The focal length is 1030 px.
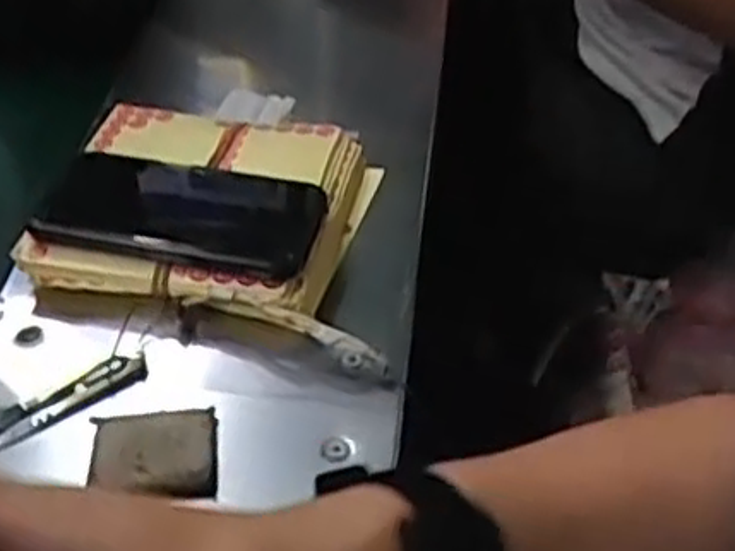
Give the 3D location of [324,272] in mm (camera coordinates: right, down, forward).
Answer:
(-27, -2, 645)

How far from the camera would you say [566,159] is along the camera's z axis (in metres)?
1.038

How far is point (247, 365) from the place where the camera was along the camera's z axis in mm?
573

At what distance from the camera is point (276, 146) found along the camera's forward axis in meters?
0.663

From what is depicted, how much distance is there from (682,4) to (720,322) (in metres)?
0.506

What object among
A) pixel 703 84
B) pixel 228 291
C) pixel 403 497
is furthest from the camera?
pixel 703 84

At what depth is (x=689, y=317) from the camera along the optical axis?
1.233m

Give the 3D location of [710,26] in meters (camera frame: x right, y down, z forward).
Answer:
(0.301, -0.219, 0.915)

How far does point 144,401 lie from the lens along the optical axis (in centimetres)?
53.6

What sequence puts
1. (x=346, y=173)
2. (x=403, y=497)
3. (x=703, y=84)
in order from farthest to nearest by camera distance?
(x=703, y=84) → (x=346, y=173) → (x=403, y=497)

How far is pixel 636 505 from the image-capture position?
1.220ft

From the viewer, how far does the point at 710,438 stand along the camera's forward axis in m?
0.406

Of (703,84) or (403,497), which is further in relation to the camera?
(703,84)

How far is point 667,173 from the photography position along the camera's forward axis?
1066mm

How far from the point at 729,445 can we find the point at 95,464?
0.292 m

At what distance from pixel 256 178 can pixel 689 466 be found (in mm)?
326

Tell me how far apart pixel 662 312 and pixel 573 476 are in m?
0.888

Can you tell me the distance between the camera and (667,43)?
98.1 cm

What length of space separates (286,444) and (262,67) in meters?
1.255

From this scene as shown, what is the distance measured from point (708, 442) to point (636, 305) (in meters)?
0.829

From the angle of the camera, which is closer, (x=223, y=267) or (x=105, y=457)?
(x=105, y=457)

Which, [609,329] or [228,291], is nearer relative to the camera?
[228,291]

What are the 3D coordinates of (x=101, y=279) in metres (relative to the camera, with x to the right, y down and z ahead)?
(-0.151, 0.002, 0.581)
